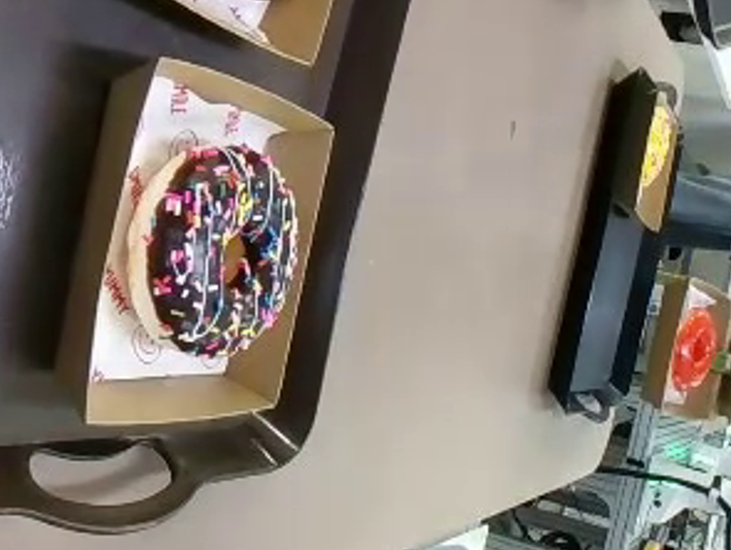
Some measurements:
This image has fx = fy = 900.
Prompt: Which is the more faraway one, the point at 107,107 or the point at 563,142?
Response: the point at 563,142

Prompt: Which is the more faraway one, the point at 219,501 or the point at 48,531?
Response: the point at 219,501

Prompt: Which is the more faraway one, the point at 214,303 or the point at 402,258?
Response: the point at 402,258

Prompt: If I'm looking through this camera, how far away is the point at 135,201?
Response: ~14.0 inches

